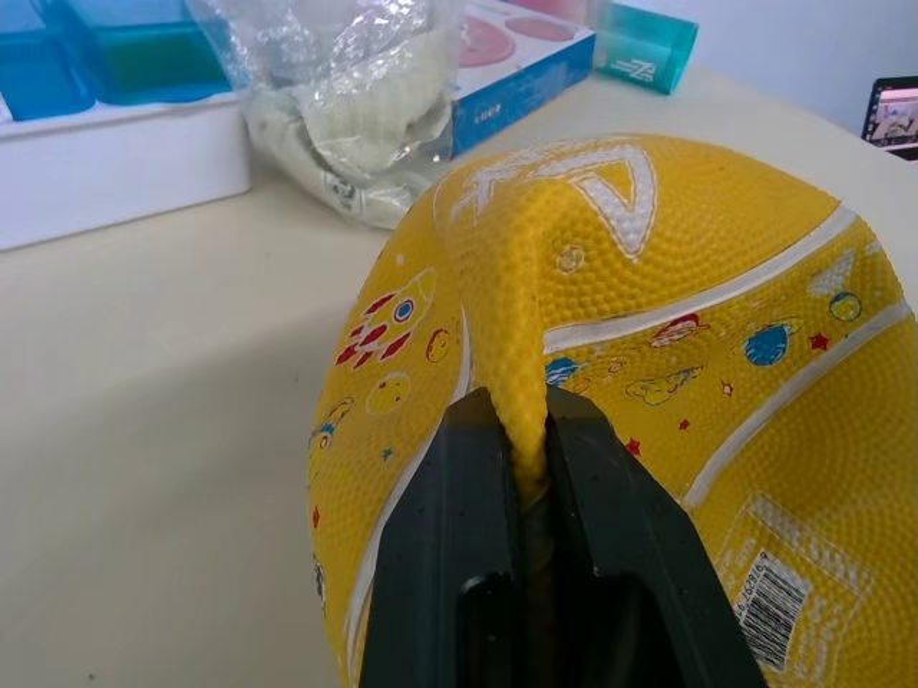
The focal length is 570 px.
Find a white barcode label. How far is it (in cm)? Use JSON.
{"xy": [772, 595], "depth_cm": 13.7}
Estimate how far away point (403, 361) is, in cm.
12.3
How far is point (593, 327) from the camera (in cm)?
10.7
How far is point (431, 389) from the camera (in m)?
0.109
